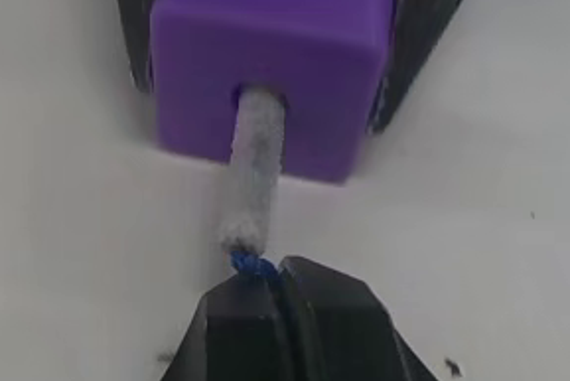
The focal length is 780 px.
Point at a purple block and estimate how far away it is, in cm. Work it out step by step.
Position in the image: (275, 0)
Edge pixels: (156, 1), (387, 46)
Span in the image = √((387 − 156)² + (46 − 1)²) = 235 px
Real span ≈ 2.8 cm
Distance = focal length × real span ÷ span in the image = 780 × 2.8 ÷ 235 = 9.3 cm
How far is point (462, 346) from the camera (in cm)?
10.0
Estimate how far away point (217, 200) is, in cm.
11.1
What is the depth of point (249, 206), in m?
0.096
